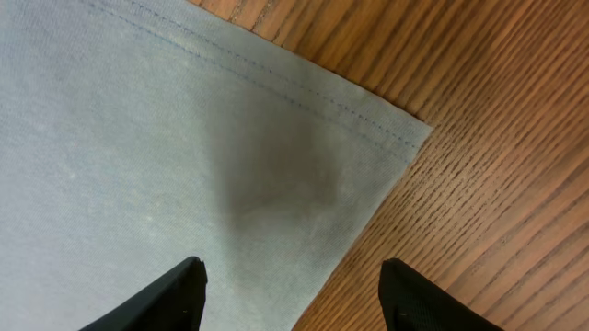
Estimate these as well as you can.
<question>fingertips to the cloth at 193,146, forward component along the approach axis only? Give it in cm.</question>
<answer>4.0 centimetres</answer>
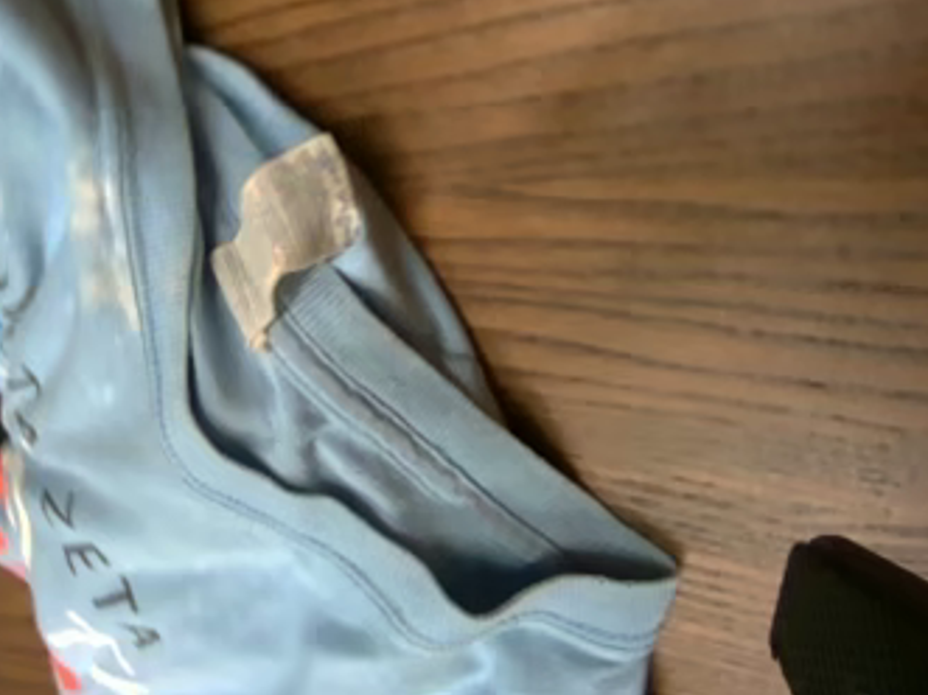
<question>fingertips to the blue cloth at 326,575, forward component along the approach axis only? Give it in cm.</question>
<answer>10.8 centimetres</answer>
